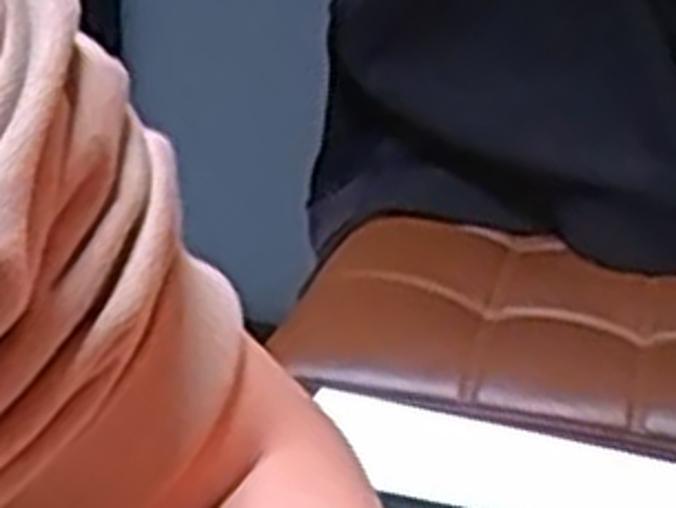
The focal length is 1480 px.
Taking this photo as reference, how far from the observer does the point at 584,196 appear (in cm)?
126.9

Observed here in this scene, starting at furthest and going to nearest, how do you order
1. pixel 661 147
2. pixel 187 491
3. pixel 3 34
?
pixel 661 147
pixel 187 491
pixel 3 34

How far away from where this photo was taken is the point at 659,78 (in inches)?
50.66

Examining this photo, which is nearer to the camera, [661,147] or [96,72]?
[96,72]

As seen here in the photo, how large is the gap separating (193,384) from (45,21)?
0.280ft

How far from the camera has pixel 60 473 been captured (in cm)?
31.3

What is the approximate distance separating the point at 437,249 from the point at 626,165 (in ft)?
0.600

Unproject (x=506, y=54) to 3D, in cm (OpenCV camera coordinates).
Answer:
(14.7, -17.5, 129.0)

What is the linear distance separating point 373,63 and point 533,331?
0.309m

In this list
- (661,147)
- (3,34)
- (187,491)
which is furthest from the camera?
(661,147)

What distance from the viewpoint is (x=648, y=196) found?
49.61 inches

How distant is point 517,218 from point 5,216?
109.3 cm

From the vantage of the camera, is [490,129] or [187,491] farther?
[490,129]

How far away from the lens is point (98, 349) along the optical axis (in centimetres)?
27.9

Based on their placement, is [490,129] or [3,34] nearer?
[3,34]

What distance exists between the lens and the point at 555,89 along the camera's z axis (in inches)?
50.22

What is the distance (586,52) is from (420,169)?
0.191 meters

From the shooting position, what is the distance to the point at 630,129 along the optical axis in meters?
1.282

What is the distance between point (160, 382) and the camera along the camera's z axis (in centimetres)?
30.7

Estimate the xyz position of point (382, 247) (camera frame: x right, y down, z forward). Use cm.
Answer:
(3.9, -0.6, 130.7)

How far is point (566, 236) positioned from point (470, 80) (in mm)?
162

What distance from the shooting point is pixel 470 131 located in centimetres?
129.7

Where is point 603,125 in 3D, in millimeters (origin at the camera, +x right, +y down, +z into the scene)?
(233, -113, 1283)
